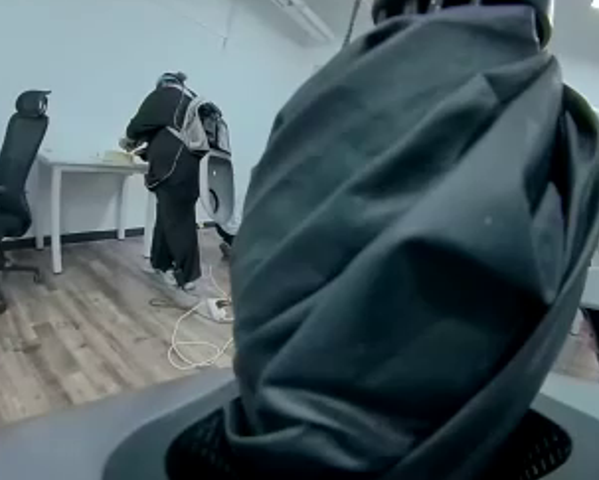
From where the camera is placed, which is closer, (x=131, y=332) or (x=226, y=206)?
(x=131, y=332)

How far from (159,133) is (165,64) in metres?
1.30

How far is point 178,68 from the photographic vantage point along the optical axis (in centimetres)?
271.4

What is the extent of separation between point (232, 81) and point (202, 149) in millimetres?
1994

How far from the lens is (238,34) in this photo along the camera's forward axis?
308.5 cm

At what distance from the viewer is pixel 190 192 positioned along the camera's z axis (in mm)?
1958

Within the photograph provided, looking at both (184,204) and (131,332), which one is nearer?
(131,332)

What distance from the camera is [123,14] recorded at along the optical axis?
2.06m

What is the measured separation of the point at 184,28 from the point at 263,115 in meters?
1.56

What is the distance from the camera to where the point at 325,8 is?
3.48 m

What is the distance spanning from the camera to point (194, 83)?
292.8 cm

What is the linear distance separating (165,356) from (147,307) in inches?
20.26

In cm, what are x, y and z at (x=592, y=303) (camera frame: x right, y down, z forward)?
(18.3, 4.5, 13.2)

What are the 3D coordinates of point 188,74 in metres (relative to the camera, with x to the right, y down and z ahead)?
(-1.195, -1.668, 2.825)

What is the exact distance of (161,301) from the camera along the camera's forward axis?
1968 mm

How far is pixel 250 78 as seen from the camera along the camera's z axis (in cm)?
348.7

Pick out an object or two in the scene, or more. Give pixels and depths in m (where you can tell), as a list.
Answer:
- person (174, 174): 1.829 m
- umbrella (418, 214)
